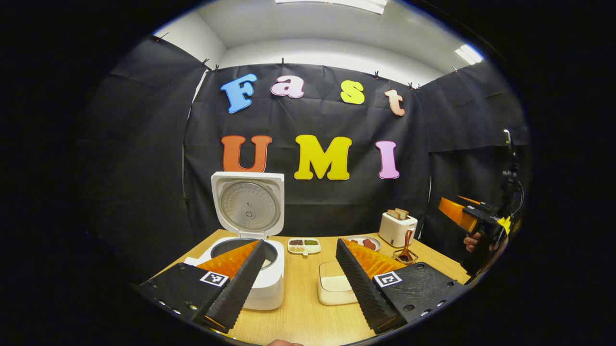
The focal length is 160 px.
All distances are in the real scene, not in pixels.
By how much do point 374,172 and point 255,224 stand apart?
769 mm

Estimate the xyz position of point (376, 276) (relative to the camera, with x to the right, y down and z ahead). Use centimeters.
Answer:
(4.2, 6.9, 6.6)

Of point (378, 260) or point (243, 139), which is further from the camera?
point (243, 139)

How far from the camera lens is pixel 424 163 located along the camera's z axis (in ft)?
2.88

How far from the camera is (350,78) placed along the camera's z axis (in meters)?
0.90

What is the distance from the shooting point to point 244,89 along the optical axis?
0.81 metres

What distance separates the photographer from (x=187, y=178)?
2.415 ft

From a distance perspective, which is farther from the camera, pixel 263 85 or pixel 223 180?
pixel 263 85

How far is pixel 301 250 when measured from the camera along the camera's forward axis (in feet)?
2.02

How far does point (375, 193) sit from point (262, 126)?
842 millimetres

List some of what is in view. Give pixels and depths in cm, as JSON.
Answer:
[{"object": "white rice cooker", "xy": [262, 276], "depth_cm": 23.2}]

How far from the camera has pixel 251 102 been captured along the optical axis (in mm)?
826

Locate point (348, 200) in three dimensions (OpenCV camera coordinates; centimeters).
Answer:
(25.2, 17.2, 90.0)

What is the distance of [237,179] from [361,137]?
796mm

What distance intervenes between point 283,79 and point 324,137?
55.0 centimetres

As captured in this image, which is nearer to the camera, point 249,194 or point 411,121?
point 249,194

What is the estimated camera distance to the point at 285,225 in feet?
2.81

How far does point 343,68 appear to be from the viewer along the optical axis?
891 millimetres
